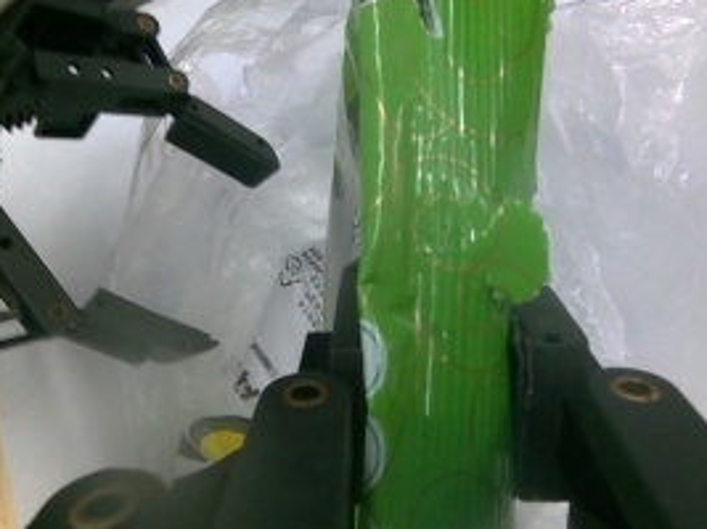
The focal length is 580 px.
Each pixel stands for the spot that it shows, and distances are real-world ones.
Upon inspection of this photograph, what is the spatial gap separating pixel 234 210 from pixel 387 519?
0.179 m

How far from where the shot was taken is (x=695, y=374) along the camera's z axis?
0.207 m

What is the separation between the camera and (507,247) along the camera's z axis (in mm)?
81

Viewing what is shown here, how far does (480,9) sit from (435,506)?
2.77 inches

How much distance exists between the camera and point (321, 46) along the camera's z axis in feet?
0.693

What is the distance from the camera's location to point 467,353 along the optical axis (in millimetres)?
78

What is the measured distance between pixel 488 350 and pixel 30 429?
271 mm

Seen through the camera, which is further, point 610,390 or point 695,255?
point 695,255

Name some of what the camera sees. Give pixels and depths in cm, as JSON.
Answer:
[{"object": "green packet", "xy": [438, 279], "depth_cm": 7.8}]

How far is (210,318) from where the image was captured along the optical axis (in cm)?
23.7

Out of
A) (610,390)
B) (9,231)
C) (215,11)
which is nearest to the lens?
(610,390)

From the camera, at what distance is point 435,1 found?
82 millimetres

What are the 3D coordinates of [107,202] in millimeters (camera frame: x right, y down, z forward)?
(-131, -33, 314)

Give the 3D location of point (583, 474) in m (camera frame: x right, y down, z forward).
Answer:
(0.028, 0.026, 0.068)

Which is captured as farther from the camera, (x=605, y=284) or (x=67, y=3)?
(x=605, y=284)

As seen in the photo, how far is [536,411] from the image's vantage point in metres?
0.076

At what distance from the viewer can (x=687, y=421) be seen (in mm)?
64

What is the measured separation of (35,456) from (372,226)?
0.261 meters
